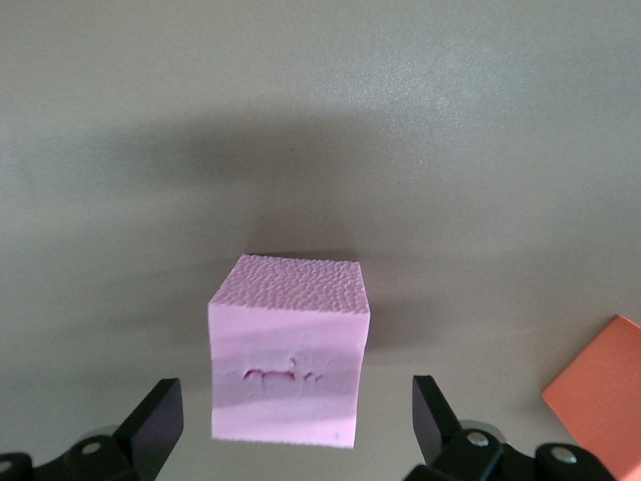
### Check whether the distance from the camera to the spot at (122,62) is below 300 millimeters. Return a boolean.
True

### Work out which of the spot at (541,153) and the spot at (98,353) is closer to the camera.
The spot at (541,153).

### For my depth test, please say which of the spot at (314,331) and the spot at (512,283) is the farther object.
The spot at (512,283).

